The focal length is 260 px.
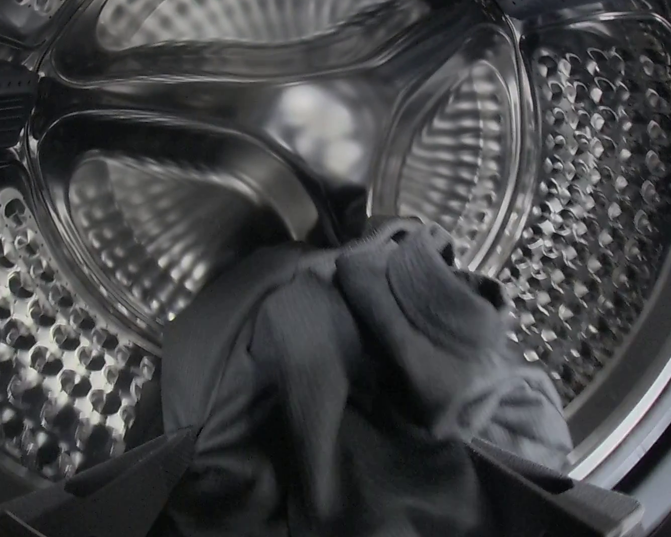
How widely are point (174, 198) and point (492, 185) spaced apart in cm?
32.5

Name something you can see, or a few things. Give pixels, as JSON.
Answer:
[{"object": "dark garment", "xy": [355, 342]}]

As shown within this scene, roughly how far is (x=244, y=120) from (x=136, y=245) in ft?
0.45

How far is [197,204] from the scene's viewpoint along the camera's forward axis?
0.19 m

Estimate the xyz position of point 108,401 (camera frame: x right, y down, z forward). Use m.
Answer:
(-0.166, 0.093, 0.133)

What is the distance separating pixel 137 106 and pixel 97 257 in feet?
0.42

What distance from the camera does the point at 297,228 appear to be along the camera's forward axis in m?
0.20

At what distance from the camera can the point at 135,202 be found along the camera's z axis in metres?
0.18

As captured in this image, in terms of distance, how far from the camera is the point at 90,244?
0.553 ft

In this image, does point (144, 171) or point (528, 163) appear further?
point (528, 163)

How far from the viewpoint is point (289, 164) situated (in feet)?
0.62

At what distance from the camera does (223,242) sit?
0.21 meters

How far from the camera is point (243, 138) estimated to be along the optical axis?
0.18m

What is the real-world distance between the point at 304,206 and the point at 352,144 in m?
0.06

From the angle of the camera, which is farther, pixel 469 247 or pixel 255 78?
pixel 469 247

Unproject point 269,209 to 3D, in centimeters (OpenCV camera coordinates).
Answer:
(-5.1, -4.7, 19.9)

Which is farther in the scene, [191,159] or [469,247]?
[469,247]

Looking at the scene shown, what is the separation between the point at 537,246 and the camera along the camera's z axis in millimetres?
241
